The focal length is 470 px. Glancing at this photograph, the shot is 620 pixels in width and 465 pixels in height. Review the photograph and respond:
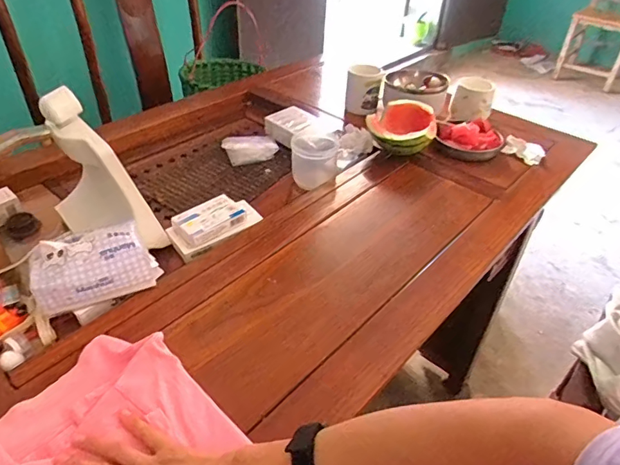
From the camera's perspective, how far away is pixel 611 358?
2.903 ft

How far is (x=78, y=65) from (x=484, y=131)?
1.157 m

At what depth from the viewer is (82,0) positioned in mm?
1368

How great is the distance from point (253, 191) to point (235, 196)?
0.130ft

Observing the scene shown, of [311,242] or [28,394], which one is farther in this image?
[311,242]

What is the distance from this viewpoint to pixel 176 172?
929 mm

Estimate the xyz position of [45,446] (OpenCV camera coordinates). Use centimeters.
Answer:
(-25.4, 20.6, 45.7)

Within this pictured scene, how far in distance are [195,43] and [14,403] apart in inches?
59.07

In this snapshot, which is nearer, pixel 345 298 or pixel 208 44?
pixel 345 298

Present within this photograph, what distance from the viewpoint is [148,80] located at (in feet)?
5.179

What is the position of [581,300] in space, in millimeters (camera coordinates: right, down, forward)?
(1028, 258, 1771)

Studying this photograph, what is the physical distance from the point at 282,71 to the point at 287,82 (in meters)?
0.033

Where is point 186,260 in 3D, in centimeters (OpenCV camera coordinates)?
(-19.1, 4.3, 73.1)

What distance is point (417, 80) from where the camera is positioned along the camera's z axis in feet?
3.699

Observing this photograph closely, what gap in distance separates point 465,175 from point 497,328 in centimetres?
85.1

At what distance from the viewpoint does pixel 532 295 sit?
5.625 ft

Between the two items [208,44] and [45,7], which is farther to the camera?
[208,44]

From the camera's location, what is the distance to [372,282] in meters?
0.675

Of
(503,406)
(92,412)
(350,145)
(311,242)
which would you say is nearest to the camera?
(503,406)

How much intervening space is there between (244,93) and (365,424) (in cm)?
101.6

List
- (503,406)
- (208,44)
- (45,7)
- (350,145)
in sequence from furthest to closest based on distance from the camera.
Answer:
1. (208,44)
2. (45,7)
3. (350,145)
4. (503,406)

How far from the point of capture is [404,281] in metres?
0.681

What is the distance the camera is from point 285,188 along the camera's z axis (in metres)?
0.913
